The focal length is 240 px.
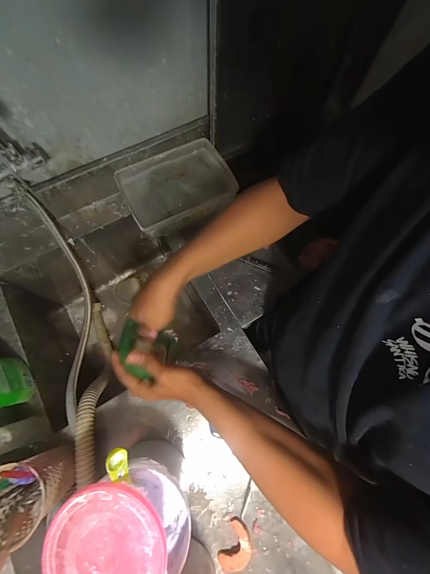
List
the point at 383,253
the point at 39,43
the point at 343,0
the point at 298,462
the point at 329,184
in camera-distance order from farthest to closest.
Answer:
the point at 343,0
the point at 39,43
the point at 329,184
the point at 298,462
the point at 383,253

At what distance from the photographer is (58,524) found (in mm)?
312

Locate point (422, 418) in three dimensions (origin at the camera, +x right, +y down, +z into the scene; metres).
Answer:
(0.159, 0.101, 0.184)

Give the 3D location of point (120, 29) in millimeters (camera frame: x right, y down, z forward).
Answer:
(-170, -464, 433)

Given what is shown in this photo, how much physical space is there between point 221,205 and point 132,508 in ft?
1.961

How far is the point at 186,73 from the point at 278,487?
772mm

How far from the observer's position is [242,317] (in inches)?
22.53

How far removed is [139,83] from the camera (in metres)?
0.508

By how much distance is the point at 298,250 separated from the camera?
2.120ft

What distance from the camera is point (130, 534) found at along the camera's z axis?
0.997 ft

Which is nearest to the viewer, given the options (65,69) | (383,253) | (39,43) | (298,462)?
(383,253)

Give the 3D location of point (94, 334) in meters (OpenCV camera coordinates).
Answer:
(-0.404, 0.158, 0.806)

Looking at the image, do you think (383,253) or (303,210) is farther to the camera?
(303,210)

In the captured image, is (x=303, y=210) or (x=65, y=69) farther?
(x=65, y=69)

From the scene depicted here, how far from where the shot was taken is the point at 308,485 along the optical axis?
0.282 m

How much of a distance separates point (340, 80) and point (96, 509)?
45.16 inches

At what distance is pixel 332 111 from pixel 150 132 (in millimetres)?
584

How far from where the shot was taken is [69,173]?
1.858 ft

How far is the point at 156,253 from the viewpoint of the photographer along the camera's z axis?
905 millimetres

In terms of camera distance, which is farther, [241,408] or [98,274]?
[98,274]

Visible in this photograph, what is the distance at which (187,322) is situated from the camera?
2.737ft

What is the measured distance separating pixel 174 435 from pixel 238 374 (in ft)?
0.588

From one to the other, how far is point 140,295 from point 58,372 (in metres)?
0.540
